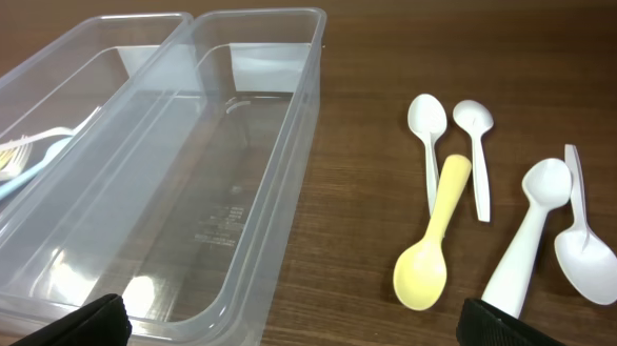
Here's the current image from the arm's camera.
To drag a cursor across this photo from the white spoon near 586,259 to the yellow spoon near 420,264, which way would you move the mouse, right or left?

Left

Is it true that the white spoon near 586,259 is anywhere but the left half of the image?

Yes

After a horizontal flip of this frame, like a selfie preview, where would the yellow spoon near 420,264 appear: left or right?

Left

